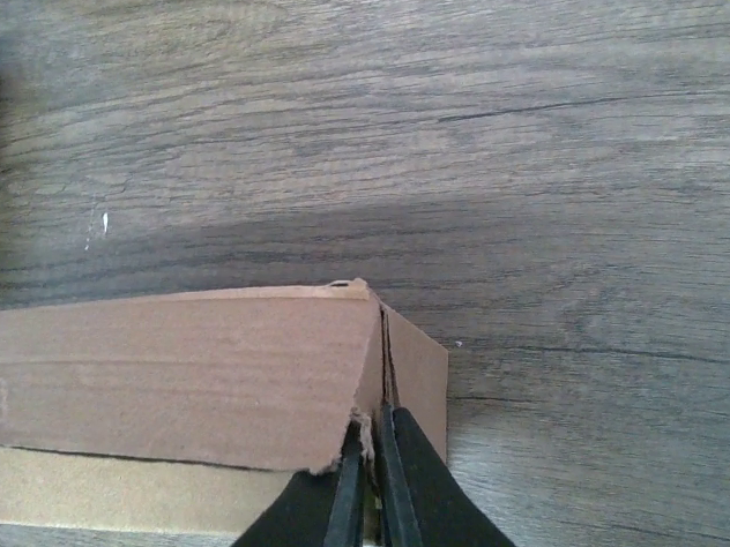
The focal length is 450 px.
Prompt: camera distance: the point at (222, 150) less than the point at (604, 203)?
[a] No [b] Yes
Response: a

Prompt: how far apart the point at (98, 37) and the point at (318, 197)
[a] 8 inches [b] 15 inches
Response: a

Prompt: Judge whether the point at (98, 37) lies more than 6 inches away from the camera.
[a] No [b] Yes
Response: b

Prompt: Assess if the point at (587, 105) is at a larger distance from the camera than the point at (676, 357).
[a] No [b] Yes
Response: b

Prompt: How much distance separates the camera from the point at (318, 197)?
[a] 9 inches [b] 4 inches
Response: a

